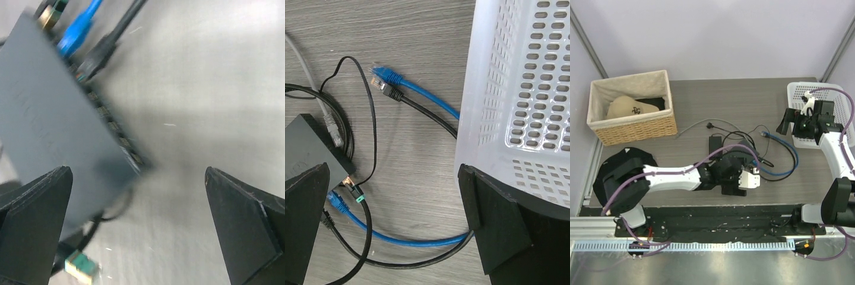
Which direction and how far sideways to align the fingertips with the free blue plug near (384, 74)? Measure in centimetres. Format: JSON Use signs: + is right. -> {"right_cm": -1.4}
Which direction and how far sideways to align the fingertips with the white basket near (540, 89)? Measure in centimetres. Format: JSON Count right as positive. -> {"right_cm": 14.6}
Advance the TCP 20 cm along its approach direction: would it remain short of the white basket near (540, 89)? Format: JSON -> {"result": false}
